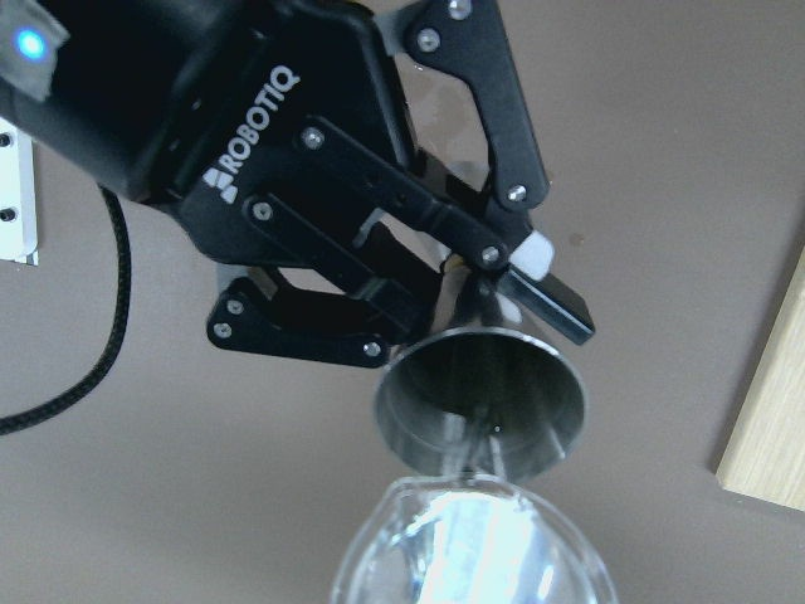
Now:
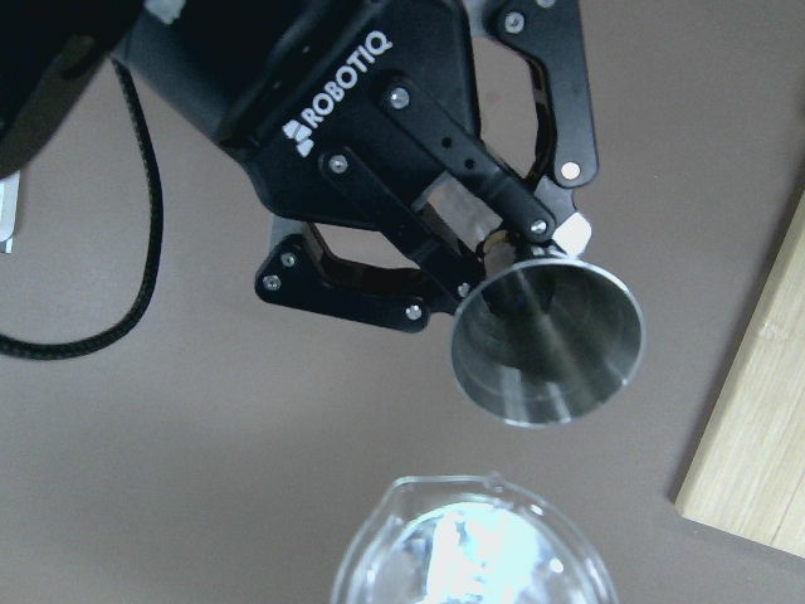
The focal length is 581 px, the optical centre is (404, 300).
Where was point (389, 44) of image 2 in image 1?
[296, 78]
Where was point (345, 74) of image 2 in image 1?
[255, 116]
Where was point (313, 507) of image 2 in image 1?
[348, 490]
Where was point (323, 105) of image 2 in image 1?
[240, 149]
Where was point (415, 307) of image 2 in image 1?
[373, 344]
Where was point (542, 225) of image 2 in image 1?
[495, 252]
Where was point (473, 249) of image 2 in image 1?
[436, 268]
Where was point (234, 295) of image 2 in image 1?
hidden
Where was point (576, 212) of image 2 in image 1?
[533, 231]
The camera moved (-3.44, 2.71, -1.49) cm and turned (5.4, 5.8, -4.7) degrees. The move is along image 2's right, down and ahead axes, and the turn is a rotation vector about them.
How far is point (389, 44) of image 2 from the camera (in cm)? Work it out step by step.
In image 1: (296, 78)
Lens distortion: small
Without the rotation = (296, 78) rotated by (-5.4, -5.8, 4.7) degrees = (255, 124)
Shift in x = 255 - 389 = -134 px
Pixels from centre = 255 - 404 = -149 px
Depth = (focal length * move right - pixels from centre * move ahead) / shift = (581 * (-3.44) - (-149) * (-1.49)) / (-134) = (-1998.64 - 222.01) / (-134) = -2220.65 / (-134) = 16.6 cm
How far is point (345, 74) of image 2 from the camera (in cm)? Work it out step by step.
In image 1: (255, 116)
Lens distortion: small
Without the rotation = (255, 116) rotated by (-5.4, -5.8, 4.7) degrees = (209, 156)
Shift in x = 209 - 345 = -136 px
Pixels from centre = 209 - 404 = -195 px
Depth = (focal length * move right - pixels from centre * move ahead) / shift = (581 * (-3.44) - (-195) * (-1.49)) / (-136) = (-1998.64 - 290.55) / (-136) = -2289.19 / (-136) = 16.8 cm
